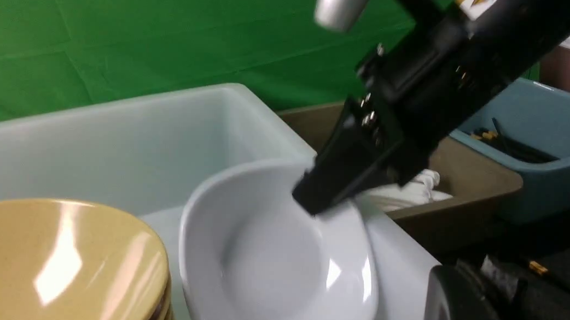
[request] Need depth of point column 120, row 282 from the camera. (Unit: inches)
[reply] 13.8 inches
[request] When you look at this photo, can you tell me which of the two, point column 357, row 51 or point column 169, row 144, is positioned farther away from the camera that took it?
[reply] point column 357, row 51
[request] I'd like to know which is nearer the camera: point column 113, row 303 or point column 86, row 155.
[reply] point column 113, row 303
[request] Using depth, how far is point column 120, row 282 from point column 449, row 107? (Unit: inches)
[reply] 10.0 inches
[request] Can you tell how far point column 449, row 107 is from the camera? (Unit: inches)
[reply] 11.8 inches
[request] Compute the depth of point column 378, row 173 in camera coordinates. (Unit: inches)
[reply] 12.2 inches
